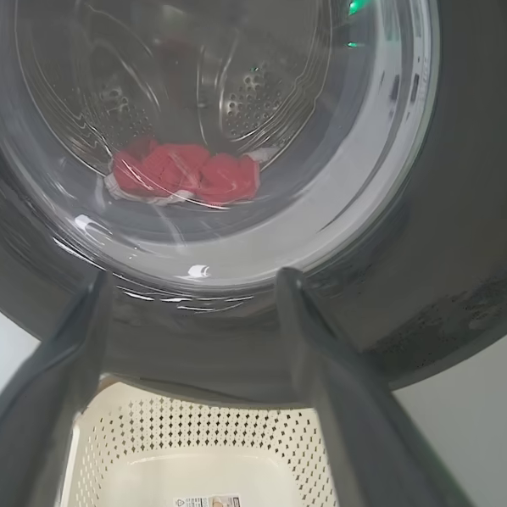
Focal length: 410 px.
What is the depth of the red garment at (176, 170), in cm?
43.2
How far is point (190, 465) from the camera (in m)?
0.552
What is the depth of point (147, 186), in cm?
44.3
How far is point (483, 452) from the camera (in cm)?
59.2
